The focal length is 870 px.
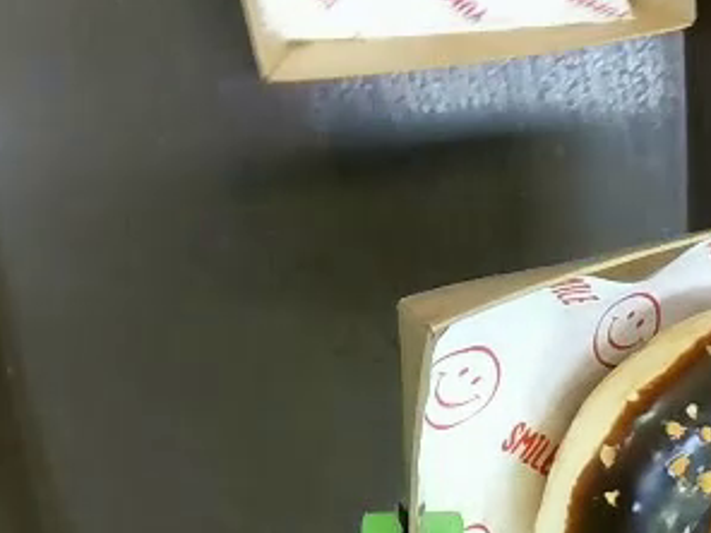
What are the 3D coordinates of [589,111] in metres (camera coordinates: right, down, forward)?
(0.078, -0.053, 0.283)

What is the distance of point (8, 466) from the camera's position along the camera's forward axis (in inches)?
11.97

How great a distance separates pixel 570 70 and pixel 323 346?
0.13 meters

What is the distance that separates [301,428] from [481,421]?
0.16m

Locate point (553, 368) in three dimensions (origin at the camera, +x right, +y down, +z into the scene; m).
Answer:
(0.036, 0.019, 0.155)

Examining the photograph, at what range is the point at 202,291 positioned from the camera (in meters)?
0.29

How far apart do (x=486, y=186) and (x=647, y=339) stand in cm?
13.5

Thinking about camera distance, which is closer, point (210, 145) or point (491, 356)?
point (491, 356)

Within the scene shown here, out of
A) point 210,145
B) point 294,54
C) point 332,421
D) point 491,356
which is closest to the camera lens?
point 491,356

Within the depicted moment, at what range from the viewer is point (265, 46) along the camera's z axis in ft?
0.80

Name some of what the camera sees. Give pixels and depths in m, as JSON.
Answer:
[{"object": "tray", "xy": [126, 313], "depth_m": 0.296}]

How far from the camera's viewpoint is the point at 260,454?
12.23 inches

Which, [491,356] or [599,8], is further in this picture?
[599,8]

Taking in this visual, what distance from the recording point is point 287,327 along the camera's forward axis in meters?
0.30

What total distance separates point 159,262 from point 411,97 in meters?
0.10

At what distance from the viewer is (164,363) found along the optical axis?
0.30m

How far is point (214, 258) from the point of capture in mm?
292

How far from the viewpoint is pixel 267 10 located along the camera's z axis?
25.7 cm
